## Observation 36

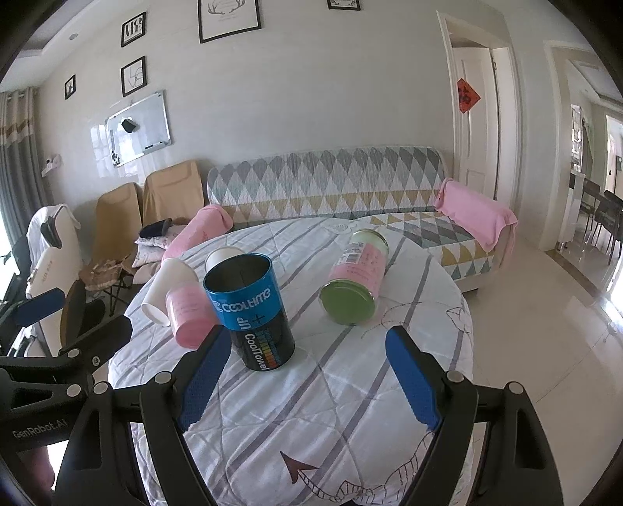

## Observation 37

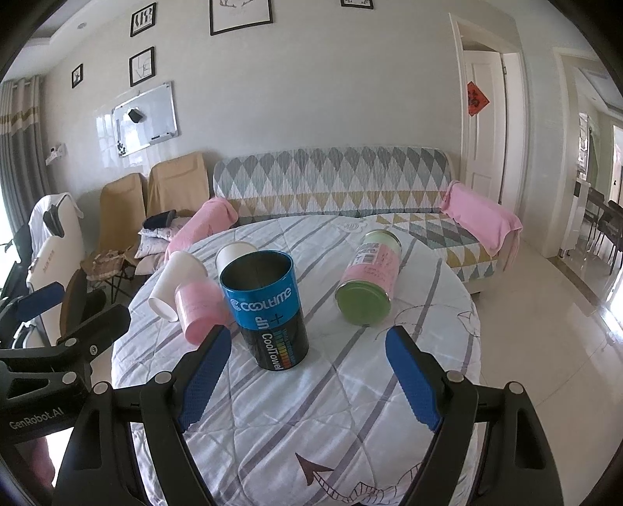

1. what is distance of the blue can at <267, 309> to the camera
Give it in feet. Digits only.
0.6
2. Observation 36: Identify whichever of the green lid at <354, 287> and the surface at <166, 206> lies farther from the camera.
surface at <166, 206>
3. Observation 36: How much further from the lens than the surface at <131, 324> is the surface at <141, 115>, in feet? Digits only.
3.4
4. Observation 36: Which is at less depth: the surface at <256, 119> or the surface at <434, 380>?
surface at <434, 380>
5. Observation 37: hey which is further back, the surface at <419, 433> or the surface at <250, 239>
surface at <250, 239>
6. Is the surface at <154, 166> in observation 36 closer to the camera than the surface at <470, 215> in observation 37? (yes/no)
No.
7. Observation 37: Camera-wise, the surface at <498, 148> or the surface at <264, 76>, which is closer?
surface at <264, 76>
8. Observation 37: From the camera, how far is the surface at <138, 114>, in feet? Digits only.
3.7
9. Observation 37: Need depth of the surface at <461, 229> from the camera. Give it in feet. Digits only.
3.8
